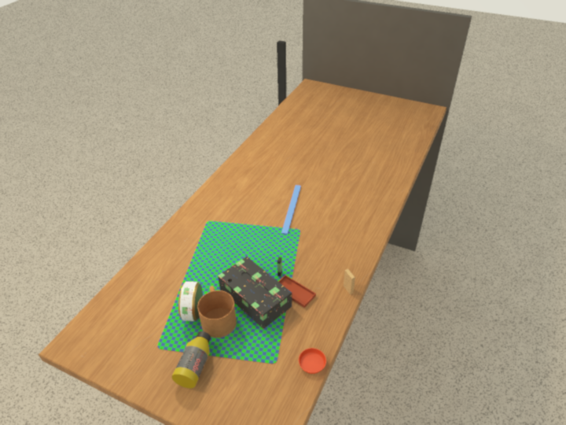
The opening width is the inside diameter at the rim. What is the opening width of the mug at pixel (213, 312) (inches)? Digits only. 3
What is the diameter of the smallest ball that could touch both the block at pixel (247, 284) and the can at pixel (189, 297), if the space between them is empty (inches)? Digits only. 2
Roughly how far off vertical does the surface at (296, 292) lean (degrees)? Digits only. 89
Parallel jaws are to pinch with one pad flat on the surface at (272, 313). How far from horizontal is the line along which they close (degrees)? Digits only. 1
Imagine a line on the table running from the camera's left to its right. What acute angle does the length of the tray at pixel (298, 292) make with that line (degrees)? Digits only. 39
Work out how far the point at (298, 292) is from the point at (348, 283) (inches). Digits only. 5
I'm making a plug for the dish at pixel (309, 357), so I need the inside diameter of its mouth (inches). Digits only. 2
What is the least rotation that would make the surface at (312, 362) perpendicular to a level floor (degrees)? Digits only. 90
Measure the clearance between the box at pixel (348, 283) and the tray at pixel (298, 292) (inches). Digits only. 3
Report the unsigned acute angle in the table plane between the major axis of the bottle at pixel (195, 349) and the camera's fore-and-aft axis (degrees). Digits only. 16
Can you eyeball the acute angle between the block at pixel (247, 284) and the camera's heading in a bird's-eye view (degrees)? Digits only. 43
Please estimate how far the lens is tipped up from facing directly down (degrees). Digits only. 48
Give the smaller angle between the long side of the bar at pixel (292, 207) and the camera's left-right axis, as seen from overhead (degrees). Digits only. 78
